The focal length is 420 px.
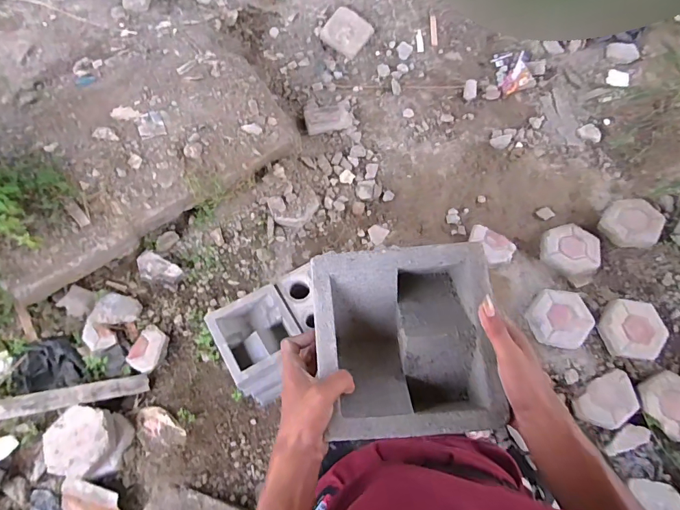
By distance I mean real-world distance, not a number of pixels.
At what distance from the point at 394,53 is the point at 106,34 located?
1324mm

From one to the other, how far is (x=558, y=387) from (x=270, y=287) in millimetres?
1118

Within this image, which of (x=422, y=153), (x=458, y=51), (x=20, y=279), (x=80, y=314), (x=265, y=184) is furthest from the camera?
(x=458, y=51)

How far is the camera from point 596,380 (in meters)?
1.519

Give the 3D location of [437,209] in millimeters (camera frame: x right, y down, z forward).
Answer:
(420, -198, 1824)

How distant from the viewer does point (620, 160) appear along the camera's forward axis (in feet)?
6.050

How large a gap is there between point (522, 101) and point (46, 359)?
2.258m

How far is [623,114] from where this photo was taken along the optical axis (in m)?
1.901

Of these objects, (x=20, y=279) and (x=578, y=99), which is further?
(x=578, y=99)

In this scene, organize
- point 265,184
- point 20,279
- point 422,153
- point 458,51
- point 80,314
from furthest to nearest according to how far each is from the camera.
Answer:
point 458,51 > point 422,153 > point 265,184 > point 80,314 > point 20,279

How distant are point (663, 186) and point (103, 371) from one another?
7.646 ft

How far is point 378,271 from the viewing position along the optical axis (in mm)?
474

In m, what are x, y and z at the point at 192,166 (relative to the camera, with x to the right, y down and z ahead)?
(-0.544, -0.324, 1.505)

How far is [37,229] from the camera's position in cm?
128.1

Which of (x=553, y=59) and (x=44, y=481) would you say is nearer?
(x=44, y=481)

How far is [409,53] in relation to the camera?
6.921 ft

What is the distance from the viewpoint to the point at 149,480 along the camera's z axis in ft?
4.303

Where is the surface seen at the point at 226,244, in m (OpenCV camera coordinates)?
(-0.470, -0.044, 1.695)

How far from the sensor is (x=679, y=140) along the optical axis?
1.830m

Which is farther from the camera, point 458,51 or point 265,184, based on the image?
point 458,51

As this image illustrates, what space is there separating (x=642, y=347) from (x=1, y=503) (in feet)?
7.292

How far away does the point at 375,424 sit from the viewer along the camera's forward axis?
44.0 centimetres

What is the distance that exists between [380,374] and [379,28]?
6.872 ft
